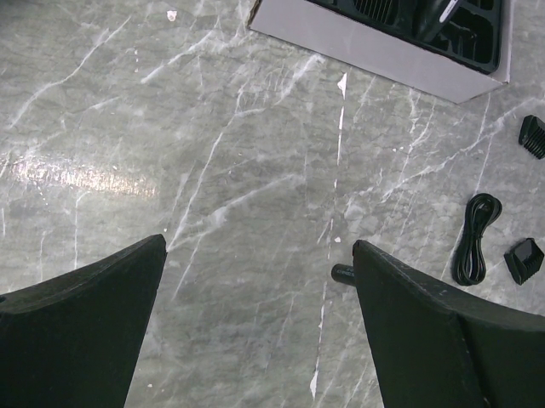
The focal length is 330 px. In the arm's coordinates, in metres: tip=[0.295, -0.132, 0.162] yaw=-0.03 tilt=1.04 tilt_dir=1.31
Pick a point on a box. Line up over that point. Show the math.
Box: at (301, 23)
Spot straight below the gripper: (201, 245)
Error right in the picture ≈ 0.074 m
Error up in the picture ≈ 0.201 m
Picture right, in the arm's axes = (cos(yaw), sin(yaw)) = (cos(-0.03), sin(-0.03)) = (1.000, -0.030)
Picture up, in the arm's axes = (-sin(yaw), cos(yaw)) = (0.030, 1.000)
Move = error right × picture right + error up × picture up = 0.074 × (1.000, -0.030) + 0.201 × (0.030, 1.000) = (0.080, 0.199) m
Goal = tip + move = (0.295, -0.132) + (0.080, 0.199) = (0.375, 0.067) m
Distance to move = √(0.080² + 0.199²) = 0.214 m
Lined up before the move (within 0.02 m)? 0.214 ≥ 0.02, so no
